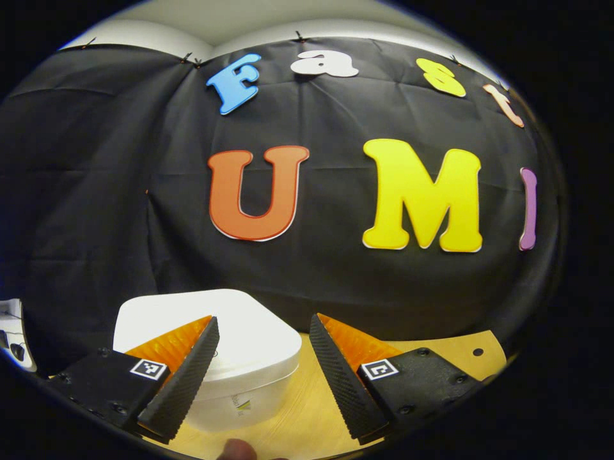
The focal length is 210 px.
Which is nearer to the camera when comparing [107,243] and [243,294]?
[243,294]

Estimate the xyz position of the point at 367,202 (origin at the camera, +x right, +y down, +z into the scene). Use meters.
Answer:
(0.142, -0.072, 0.457)

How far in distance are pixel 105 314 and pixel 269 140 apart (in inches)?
36.86

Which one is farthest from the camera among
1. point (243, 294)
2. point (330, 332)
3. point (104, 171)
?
point (104, 171)

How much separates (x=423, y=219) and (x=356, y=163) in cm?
21.8

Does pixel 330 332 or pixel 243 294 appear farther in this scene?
pixel 243 294

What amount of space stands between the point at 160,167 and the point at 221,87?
1.412 feet

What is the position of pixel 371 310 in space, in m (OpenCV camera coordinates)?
(0.174, 0.227, 0.468)

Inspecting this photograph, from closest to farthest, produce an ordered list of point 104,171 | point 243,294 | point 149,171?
1. point 243,294
2. point 104,171
3. point 149,171

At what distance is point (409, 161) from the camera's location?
0.426 metres

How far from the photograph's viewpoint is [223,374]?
0.405ft

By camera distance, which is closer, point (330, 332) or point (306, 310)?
point (330, 332)

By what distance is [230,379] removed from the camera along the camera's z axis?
0.405 feet

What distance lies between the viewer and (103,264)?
0.439 metres

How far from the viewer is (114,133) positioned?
1.304ft

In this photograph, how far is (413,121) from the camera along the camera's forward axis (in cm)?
42.5

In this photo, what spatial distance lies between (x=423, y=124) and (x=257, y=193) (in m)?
0.518

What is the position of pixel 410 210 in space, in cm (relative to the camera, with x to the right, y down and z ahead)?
(24.2, -5.1, 42.8)

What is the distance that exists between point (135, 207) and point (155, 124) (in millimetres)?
391

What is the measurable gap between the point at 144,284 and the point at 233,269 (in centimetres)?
43.8

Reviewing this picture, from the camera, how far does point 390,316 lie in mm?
465

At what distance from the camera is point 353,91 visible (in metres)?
0.459

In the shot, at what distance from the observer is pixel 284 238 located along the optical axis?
506 millimetres
